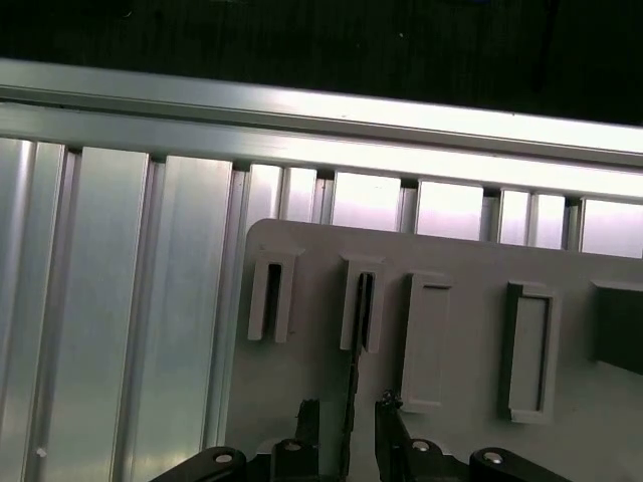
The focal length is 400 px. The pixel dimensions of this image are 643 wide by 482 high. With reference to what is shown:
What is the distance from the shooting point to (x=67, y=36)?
0.985 m

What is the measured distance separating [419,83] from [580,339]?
3.124 ft

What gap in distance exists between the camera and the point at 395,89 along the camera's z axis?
1002mm

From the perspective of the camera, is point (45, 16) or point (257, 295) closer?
point (257, 295)

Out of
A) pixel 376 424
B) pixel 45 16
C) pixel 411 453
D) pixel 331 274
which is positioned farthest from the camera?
pixel 45 16

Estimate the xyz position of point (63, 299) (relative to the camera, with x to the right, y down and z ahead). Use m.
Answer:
(-0.119, 0.025, 0.183)

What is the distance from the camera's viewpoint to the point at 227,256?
0.605ft

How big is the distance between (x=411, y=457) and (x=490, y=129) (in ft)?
0.488

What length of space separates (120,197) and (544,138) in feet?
0.661

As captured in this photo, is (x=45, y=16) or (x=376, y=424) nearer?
(x=376, y=424)

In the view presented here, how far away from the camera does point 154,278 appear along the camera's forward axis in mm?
184

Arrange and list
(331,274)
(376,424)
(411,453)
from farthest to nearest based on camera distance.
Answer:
1. (331,274)
2. (376,424)
3. (411,453)

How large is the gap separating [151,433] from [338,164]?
0.497 ft

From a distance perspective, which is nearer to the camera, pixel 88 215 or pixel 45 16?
pixel 88 215

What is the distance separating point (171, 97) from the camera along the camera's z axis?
7.26 inches

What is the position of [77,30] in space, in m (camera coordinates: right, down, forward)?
(-0.606, -0.541, 0.985)

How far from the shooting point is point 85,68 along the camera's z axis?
18.4 cm

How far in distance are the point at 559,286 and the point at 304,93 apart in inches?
5.79

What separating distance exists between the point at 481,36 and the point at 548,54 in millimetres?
179

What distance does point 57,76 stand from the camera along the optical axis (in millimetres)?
183

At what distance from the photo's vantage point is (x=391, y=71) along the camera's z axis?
3.294ft

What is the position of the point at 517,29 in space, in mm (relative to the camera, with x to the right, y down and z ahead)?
(512, -562, 1020)

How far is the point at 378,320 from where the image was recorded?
0.513 ft
